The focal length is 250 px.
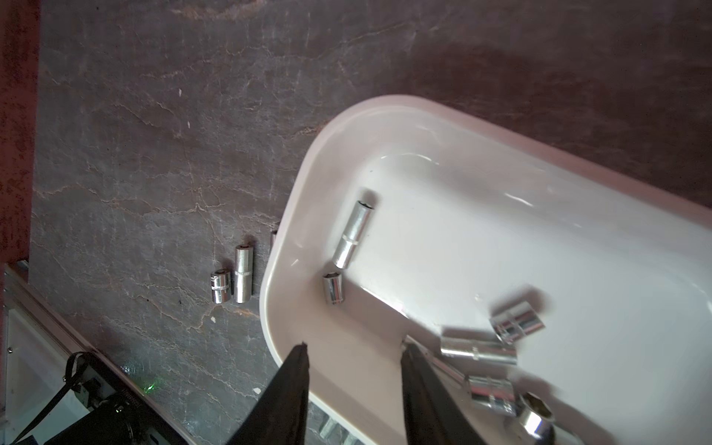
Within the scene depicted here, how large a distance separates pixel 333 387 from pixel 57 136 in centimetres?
43.9

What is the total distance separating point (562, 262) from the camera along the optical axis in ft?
0.507

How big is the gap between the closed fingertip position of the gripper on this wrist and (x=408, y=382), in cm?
2.2

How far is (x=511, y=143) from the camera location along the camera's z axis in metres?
0.102

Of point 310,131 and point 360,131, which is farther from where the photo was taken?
point 310,131

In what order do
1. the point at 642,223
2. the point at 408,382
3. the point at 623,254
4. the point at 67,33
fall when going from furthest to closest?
1. the point at 67,33
2. the point at 623,254
3. the point at 642,223
4. the point at 408,382

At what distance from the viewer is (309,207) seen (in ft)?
0.504

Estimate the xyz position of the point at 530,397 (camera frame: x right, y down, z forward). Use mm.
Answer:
(117, 109, 164)

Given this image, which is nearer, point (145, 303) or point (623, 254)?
point (623, 254)

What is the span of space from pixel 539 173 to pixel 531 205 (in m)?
0.052

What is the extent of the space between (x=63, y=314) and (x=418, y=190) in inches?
20.22

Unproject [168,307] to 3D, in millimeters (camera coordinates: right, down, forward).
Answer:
(-208, 94, 284)

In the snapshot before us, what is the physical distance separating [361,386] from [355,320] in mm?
46

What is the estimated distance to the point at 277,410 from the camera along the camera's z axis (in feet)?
0.213

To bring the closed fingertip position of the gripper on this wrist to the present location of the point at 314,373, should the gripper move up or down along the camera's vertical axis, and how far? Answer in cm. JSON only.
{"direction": "down", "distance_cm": 4.0}

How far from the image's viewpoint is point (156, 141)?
260 mm

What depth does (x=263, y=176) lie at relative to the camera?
22.3cm

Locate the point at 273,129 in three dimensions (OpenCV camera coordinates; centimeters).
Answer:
(-6.7, -7.2, 21.4)

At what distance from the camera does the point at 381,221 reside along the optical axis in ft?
0.617

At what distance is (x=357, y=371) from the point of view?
0.563ft

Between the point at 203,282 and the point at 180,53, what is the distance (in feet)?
0.687

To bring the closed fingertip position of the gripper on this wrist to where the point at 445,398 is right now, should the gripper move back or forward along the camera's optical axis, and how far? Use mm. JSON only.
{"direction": "back", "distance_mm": 27}

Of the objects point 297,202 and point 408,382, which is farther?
point 297,202

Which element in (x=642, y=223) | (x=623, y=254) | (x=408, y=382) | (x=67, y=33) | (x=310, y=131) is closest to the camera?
(x=408, y=382)

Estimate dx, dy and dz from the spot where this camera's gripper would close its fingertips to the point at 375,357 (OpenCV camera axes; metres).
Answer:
(0.017, 0.046, 0.093)

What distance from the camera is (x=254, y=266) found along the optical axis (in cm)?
23.8

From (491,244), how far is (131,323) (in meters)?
0.407
